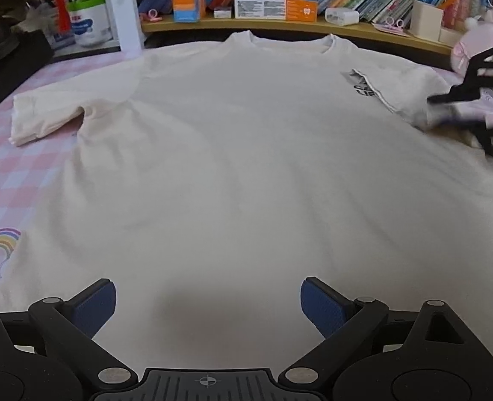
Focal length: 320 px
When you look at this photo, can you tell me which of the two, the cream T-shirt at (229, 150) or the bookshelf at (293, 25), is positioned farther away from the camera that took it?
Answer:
The bookshelf
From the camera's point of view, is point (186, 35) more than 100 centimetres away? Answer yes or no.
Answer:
No
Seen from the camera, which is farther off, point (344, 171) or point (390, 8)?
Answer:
Point (390, 8)
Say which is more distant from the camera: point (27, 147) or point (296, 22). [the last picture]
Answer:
Point (296, 22)
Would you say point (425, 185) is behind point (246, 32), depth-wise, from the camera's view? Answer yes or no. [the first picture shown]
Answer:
No
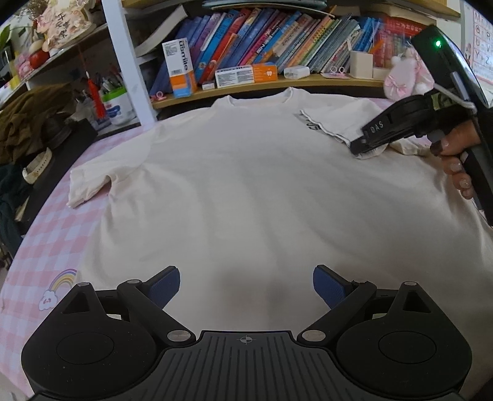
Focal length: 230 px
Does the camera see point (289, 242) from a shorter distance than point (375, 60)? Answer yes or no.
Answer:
Yes
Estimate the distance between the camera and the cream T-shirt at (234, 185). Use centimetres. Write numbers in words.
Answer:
Twenty-eight centimetres
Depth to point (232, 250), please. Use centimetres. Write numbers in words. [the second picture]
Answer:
Twenty-one centimetres
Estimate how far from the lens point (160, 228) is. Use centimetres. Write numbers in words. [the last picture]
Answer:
Twenty-four centimetres
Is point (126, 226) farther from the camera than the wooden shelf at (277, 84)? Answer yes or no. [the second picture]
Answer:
No
